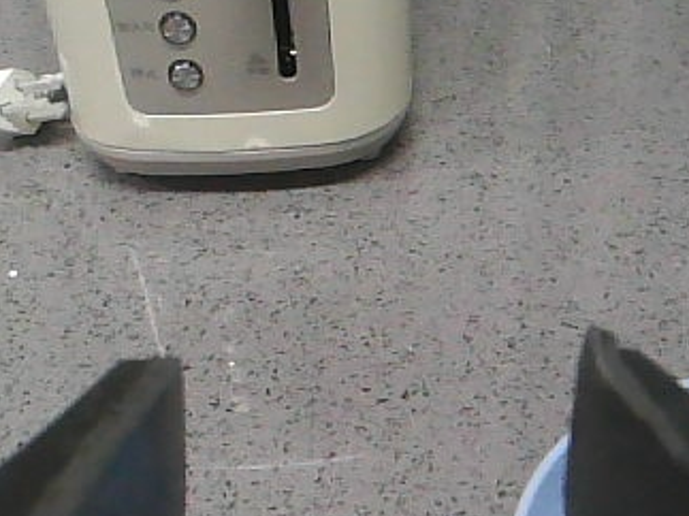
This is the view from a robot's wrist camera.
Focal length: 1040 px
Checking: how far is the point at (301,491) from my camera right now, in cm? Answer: Around 33.5 centimeters
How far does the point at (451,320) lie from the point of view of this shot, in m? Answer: Around 0.388 meters
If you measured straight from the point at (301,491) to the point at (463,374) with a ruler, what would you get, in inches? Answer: Around 2.8 inches
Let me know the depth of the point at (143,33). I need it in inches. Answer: Around 15.7 inches
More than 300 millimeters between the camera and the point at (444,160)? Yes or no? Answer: Yes
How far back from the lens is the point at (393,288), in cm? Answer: Around 40.3 centimeters
